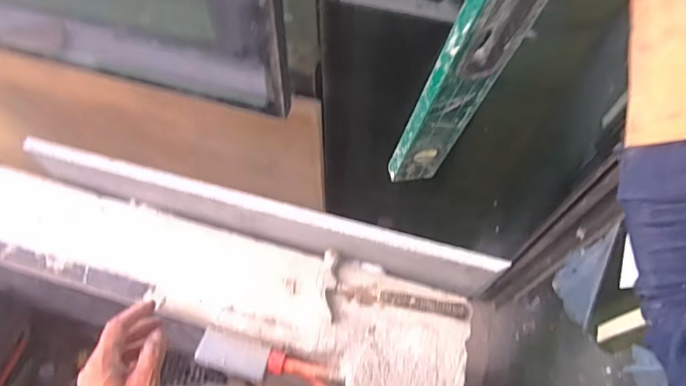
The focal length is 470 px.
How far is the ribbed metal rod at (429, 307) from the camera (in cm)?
72.5
